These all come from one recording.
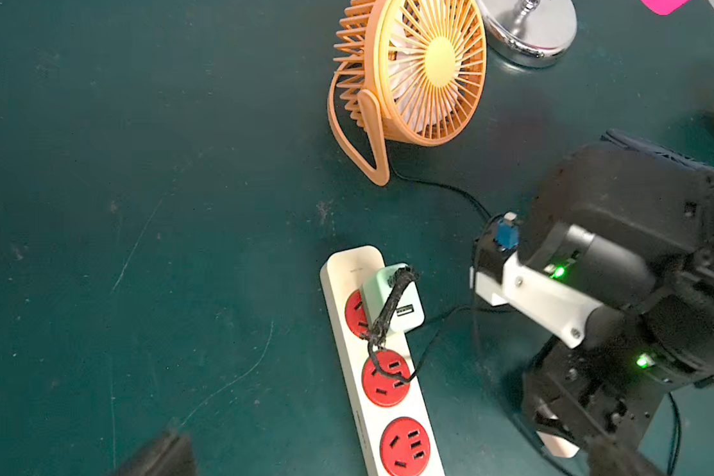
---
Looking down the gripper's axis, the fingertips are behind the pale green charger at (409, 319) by 0.156 meters.
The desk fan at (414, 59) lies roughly 0.287 meters from the fingertips.
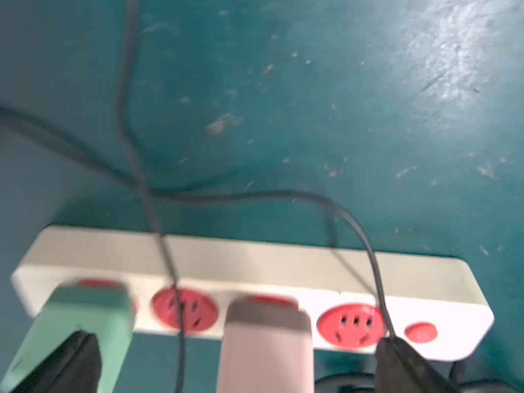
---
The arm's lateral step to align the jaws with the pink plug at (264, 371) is 0.012 meters to the right.
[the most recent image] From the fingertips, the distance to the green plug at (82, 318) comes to 0.098 meters.
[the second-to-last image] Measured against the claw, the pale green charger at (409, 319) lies right.
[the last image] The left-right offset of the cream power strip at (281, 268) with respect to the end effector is 0.023 meters to the right.
